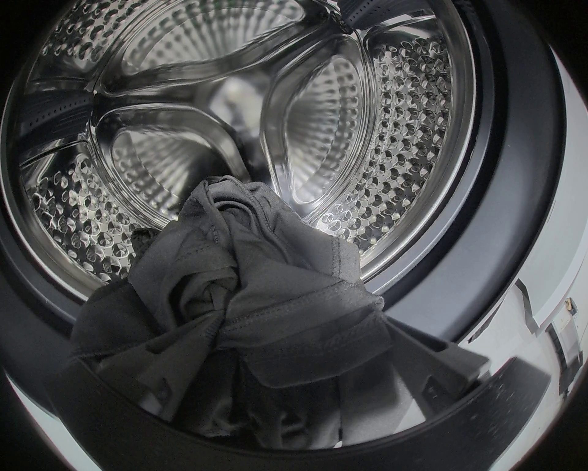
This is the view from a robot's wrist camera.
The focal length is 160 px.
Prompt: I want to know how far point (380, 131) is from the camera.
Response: About 0.232 m.

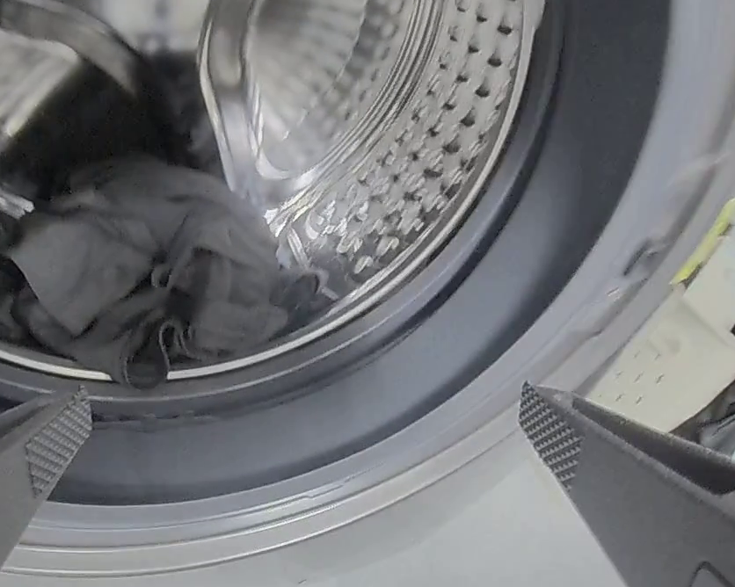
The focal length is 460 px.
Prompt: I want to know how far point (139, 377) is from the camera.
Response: About 0.227 m.

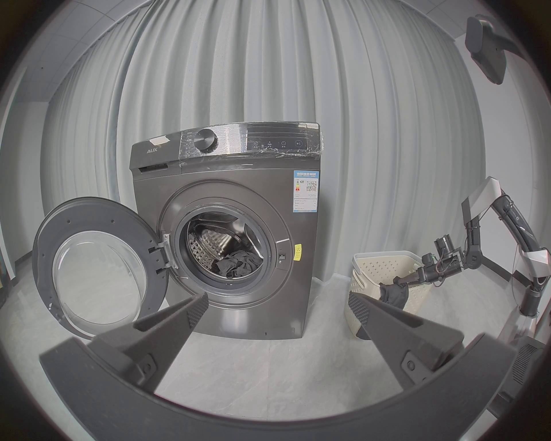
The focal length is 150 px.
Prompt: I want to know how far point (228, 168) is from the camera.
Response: About 0.361 m.

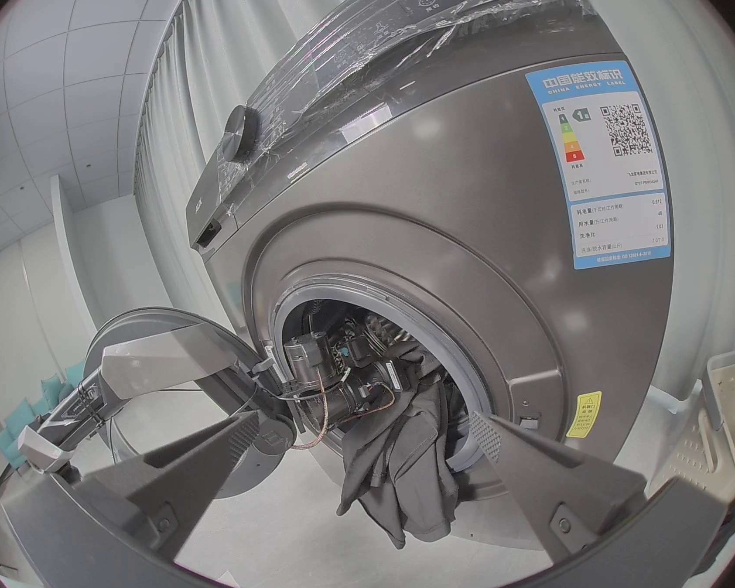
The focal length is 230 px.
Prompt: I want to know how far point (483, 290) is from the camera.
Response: About 0.145 m.

